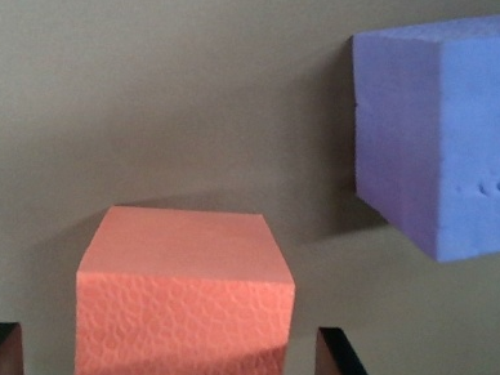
> From the camera's view, the space between the pink block at (187, 291) and the purple block at (485, 111) lies on which side of the purple block at (485, 111), right or left?
1: left 2: right
1
> If this image had been mistakenly mirrored left-to-right, on which side of the purple block at (485, 111) would the pink block at (187, 291) appear, left or right?
1: right 2: left
1
> If this image loads line by line from the bottom up, which of the pink block at (187, 291) or the purple block at (485, 111) appears on screen first?
1: the purple block 2: the pink block
2
> Sorting by position in the frame with the lowest in the image listed first, which of the pink block at (187, 291) or the purple block at (485, 111) comes first?
1: the purple block 2: the pink block
2
